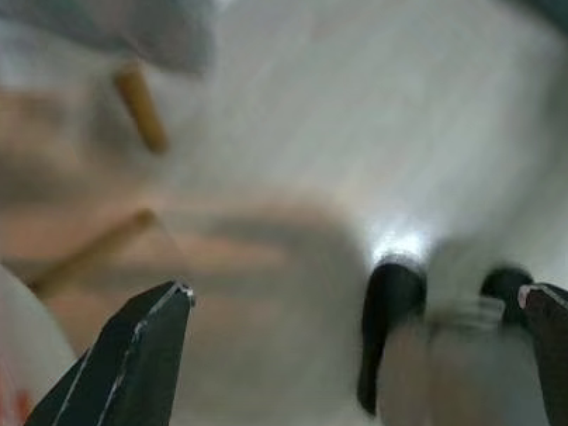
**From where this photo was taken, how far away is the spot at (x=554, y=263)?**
67.7 centimeters

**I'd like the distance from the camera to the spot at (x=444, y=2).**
69.1 centimeters

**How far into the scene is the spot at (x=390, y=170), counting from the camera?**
68.8 centimeters

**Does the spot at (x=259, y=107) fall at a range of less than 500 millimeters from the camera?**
Nope

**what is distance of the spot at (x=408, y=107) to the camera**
68.4 centimeters

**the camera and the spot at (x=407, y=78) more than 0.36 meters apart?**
Yep

